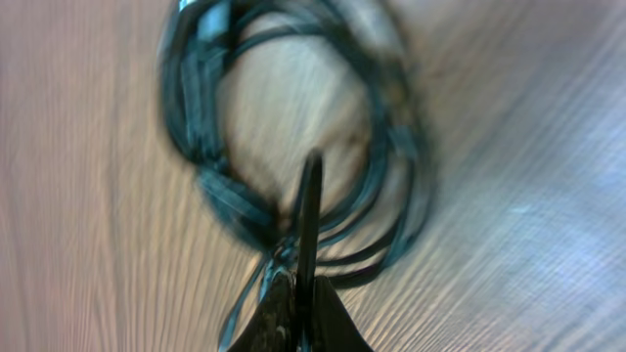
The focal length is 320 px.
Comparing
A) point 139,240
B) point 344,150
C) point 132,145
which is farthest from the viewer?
point 139,240

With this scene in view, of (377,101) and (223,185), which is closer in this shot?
(377,101)

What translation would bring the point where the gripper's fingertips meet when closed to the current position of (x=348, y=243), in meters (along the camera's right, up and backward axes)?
(0.022, -0.005, -0.089)

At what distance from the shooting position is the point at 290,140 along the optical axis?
0.170m

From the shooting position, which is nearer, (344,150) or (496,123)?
(496,123)

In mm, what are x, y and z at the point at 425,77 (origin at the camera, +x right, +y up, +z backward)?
(51, 43, -139)

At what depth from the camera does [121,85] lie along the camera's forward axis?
0.617 ft

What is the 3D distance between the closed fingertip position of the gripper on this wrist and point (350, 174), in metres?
0.084

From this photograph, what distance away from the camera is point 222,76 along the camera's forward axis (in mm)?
166

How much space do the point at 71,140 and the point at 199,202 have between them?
0.339 ft

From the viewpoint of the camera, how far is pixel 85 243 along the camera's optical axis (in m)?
0.262

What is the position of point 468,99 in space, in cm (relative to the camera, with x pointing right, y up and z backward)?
(6.9, 3.3, -13.8)

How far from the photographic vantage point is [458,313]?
0.183m

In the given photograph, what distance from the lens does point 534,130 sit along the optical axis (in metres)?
0.135

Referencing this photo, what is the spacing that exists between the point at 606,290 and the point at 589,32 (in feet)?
0.399

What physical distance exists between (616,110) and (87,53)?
0.870ft

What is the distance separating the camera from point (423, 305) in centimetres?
18.8

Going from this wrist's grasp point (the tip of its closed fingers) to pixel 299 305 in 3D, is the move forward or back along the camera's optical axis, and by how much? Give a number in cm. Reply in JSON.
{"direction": "back", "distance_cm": 2.0}

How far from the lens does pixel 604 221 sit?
141mm

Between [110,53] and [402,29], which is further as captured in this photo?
[110,53]

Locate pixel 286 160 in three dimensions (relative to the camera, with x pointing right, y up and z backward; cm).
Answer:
(-1.3, 0.8, -17.6)

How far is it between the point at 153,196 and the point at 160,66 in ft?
0.292

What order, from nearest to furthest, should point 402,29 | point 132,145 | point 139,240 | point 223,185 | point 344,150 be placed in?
point 402,29, point 344,150, point 223,185, point 132,145, point 139,240

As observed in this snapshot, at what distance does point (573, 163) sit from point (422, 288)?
0.324ft

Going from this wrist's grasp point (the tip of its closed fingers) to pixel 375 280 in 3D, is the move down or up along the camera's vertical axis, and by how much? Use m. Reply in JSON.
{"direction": "down", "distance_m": 0.029}

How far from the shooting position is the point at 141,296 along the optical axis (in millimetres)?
268

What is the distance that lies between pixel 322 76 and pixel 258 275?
5.47 inches
